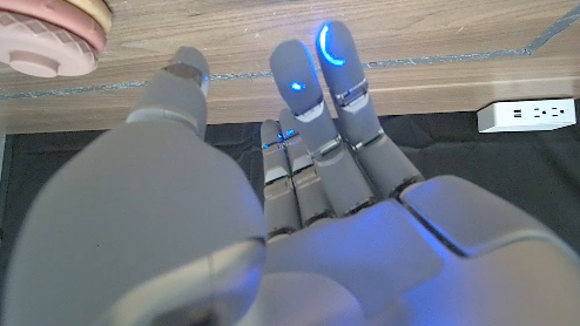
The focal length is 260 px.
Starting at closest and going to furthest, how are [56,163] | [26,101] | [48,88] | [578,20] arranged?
[578,20] < [48,88] < [26,101] < [56,163]

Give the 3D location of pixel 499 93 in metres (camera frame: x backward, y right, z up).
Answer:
(-0.426, 0.366, 0.112)

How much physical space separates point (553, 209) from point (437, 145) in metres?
0.238

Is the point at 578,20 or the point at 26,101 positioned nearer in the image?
the point at 578,20

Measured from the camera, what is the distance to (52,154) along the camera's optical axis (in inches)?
29.88

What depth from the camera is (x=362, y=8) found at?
0.230m

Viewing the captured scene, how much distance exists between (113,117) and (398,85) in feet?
1.915

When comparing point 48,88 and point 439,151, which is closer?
point 48,88

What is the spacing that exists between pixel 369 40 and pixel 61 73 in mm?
292

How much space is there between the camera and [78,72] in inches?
9.70

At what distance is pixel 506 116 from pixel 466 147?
0.091 metres

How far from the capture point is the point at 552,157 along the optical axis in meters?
0.483

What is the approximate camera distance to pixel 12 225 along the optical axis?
77.8cm

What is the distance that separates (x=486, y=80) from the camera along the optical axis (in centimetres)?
37.4

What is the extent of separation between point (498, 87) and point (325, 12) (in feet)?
1.145

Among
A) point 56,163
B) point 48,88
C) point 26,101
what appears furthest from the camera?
point 56,163

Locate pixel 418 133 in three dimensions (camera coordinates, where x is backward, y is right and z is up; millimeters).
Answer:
(-561, 287, 61)

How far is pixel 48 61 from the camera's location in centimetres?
21.9

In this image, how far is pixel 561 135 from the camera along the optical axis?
0.479 metres

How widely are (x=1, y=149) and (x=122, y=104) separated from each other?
0.583 metres

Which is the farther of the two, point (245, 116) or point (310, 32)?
point (245, 116)

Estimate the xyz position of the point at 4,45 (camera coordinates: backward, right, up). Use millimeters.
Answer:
(-202, -199, 76)

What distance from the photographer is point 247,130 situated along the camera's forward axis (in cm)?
64.9
